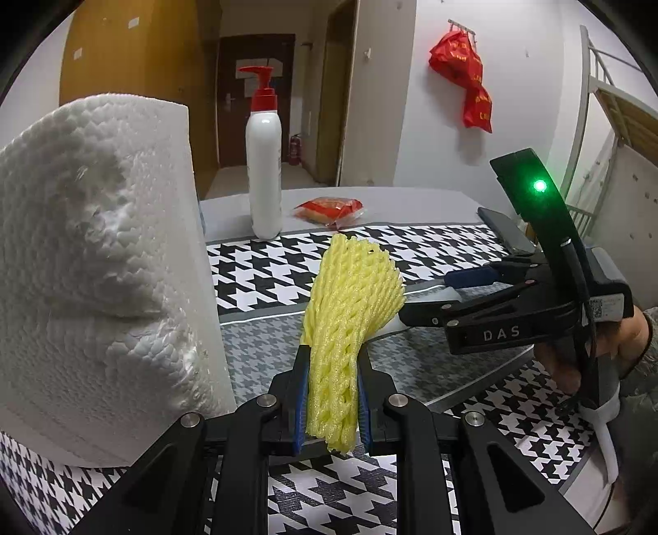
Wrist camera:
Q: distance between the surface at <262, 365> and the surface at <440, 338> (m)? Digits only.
0.141
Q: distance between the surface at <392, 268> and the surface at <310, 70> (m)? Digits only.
3.406
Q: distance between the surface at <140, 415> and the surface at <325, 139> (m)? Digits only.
2.818
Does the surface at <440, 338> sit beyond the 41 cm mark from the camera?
no
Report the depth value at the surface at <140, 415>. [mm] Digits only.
60
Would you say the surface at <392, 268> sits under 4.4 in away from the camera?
no
